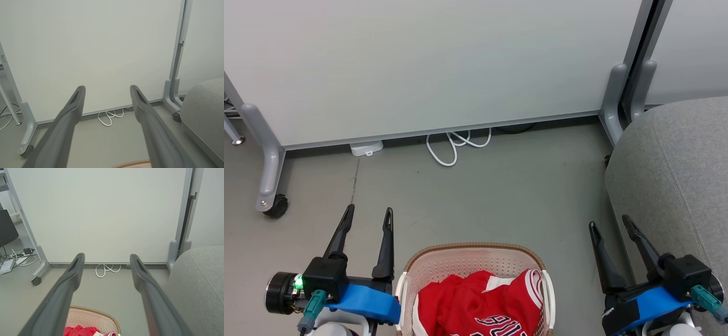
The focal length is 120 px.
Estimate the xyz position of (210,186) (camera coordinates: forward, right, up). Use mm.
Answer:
(534, 477, 315)

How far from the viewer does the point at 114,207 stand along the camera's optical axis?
64.2 cm

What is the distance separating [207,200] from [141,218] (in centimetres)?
33.5

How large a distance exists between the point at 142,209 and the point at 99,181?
272 mm

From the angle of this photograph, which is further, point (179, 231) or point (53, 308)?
point (179, 231)

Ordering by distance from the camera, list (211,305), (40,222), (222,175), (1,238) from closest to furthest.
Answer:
(211,305) < (222,175) < (40,222) < (1,238)

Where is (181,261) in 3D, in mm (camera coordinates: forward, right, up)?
(417, 252, -36)

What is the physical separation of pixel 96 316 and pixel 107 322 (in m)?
0.05

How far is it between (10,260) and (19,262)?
137 millimetres

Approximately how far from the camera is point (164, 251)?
747 millimetres

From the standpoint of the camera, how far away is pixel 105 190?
0.60 m

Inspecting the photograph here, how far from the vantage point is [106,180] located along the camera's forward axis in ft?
1.90

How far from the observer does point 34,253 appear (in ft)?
4.08

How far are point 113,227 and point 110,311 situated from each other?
479mm

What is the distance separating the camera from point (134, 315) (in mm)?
567

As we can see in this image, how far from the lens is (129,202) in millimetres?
619

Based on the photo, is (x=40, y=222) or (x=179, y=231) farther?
(x=40, y=222)

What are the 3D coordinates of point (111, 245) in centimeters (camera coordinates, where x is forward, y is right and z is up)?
(77.2, -0.3, 4.4)

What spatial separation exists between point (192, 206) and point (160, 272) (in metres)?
0.45

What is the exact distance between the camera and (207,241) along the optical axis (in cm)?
67.5

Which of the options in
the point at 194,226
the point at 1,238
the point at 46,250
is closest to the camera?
the point at 194,226

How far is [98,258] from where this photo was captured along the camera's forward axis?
2.758 feet

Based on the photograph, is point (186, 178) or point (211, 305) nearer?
point (211, 305)
